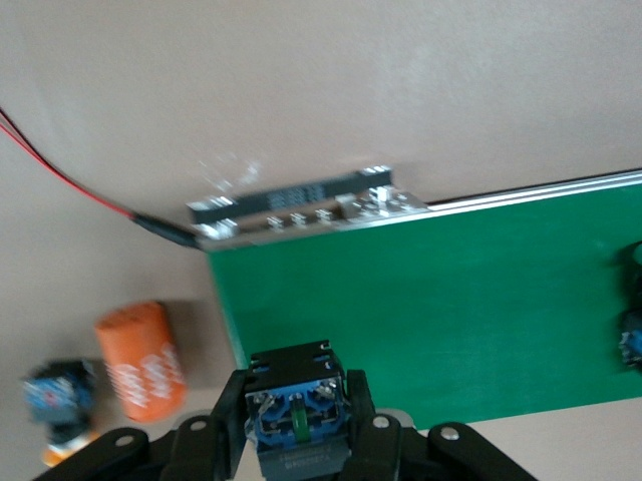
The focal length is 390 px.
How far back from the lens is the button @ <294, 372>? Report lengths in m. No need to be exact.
0.14 m.
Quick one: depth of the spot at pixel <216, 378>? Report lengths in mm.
332 mm.
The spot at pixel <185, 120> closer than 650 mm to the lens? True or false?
True.
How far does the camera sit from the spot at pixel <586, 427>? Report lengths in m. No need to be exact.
0.35 m.
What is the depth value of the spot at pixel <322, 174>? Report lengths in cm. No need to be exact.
28 cm.
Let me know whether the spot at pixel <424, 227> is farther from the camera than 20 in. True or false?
False.
